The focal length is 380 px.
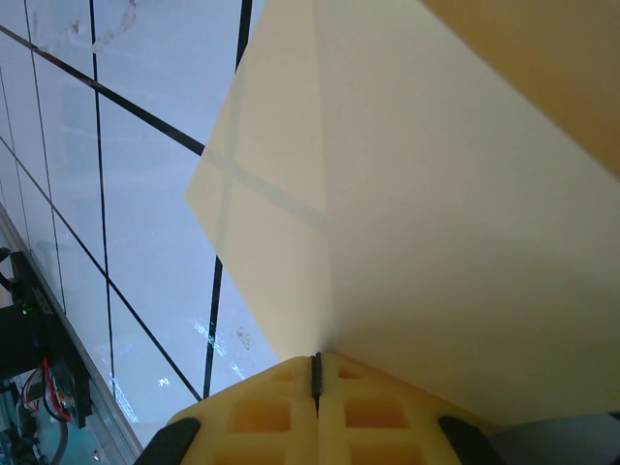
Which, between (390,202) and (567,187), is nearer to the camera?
(567,187)

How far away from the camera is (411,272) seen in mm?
72

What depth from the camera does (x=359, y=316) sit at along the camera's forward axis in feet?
0.275

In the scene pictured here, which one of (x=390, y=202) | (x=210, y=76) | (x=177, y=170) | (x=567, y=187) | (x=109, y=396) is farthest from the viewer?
(x=109, y=396)

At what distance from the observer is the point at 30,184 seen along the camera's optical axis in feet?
0.993

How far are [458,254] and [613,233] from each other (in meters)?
0.021

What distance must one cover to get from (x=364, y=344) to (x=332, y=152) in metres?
0.042

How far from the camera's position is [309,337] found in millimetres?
97

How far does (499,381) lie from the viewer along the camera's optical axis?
64 millimetres

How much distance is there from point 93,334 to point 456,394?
0.260 metres

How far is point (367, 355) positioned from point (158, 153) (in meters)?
0.100

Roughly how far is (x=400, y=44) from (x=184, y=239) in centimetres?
9.7

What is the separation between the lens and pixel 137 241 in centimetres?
16.6

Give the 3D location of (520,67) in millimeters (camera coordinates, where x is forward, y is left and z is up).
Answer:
(53, -29, 23)

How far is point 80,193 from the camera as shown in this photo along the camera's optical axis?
21.1cm

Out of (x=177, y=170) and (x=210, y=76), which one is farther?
(x=177, y=170)

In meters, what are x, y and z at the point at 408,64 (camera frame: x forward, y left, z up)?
(0.064, -0.017, 0.029)

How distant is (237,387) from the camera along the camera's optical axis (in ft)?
0.250

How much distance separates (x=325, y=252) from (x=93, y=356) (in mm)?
261

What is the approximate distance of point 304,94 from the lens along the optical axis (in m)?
0.081

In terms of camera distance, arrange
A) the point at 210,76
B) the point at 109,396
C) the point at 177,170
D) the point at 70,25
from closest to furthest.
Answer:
the point at 210,76, the point at 177,170, the point at 70,25, the point at 109,396

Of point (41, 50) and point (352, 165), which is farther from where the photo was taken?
point (41, 50)

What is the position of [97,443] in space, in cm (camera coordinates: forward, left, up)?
(30.6, 17.1, -16.7)
